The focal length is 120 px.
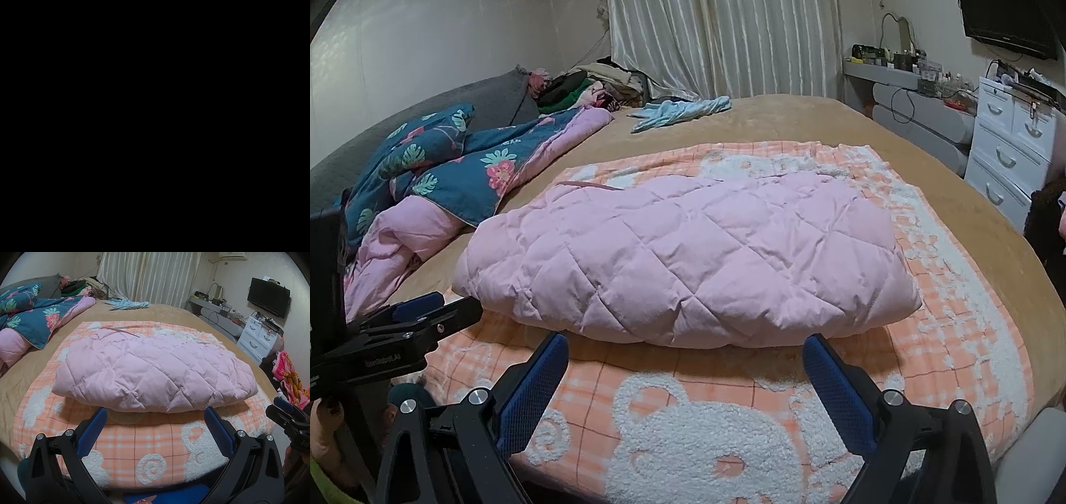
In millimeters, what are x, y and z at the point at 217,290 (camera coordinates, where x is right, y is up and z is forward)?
(1479, 2010, 1985)

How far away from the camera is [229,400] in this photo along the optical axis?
10.46 inches

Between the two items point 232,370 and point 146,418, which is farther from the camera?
point 232,370

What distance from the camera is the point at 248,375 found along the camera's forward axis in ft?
0.992

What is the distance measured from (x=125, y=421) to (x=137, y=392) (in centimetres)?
8.3

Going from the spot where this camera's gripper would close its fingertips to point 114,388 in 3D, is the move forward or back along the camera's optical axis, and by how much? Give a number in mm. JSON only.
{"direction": "forward", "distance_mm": 69}

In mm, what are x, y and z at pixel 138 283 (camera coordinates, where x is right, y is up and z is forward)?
(-364, 2033, 2052)

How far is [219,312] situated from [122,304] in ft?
6.237

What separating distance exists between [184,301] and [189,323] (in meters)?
2.109

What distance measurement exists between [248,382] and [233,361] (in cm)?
10.5

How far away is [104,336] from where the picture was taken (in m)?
0.348

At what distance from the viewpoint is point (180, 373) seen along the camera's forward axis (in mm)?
246

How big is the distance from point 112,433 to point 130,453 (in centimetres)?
5.6

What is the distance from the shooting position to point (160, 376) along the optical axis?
23.1 centimetres

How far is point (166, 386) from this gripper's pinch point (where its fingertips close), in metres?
0.100

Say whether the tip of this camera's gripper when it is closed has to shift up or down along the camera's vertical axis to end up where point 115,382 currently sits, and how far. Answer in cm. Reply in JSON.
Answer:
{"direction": "up", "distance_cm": 2.3}

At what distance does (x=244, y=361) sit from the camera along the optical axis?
24.33 inches

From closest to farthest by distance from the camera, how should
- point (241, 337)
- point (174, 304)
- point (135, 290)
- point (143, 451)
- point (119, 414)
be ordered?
1. point (143, 451)
2. point (119, 414)
3. point (241, 337)
4. point (135, 290)
5. point (174, 304)

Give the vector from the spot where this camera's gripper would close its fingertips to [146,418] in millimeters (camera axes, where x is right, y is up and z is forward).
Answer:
(-20, -63, 128)

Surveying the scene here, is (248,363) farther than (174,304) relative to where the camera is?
No

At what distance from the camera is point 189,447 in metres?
0.228

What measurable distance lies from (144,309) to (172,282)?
1.804 metres

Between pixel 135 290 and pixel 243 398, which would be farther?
pixel 135 290

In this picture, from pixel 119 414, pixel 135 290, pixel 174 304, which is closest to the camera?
pixel 119 414

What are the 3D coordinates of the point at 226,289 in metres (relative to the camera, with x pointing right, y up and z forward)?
(1.540, 1.863, 1.721)

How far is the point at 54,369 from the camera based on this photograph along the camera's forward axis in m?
0.320

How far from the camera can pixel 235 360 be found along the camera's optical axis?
1.198 feet
